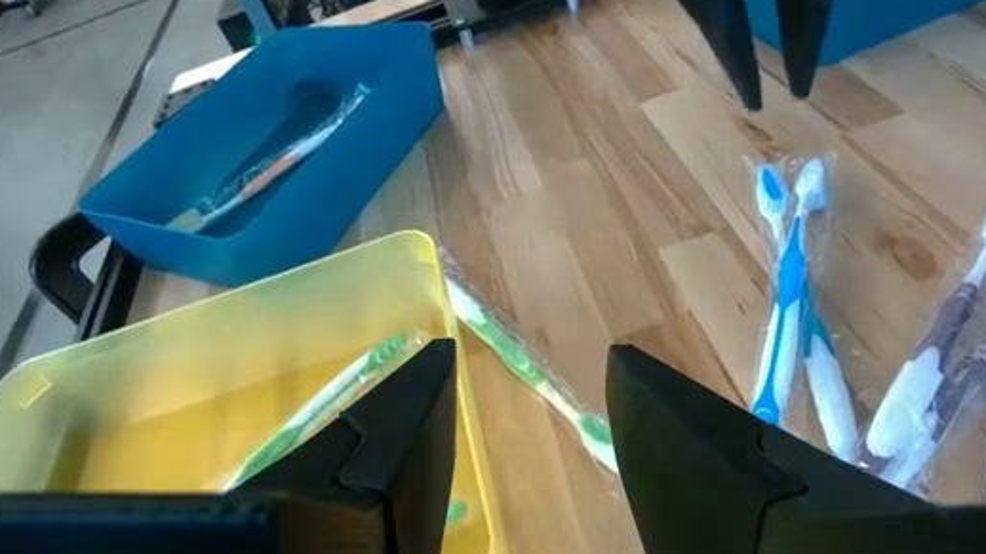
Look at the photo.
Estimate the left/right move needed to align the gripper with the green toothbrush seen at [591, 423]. right by 4.0 cm
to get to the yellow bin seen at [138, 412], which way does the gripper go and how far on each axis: left by 21.7 cm, then down by 15.0 cm, then forward by 22.3 cm
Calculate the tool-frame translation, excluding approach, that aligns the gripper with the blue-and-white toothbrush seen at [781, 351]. right by 12.7 cm, then down by 7.3 cm
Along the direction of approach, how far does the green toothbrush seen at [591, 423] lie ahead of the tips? 13.7 cm
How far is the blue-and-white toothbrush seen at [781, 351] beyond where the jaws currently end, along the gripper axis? 15.4 cm
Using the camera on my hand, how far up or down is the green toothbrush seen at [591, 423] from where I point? down by 10.0 cm
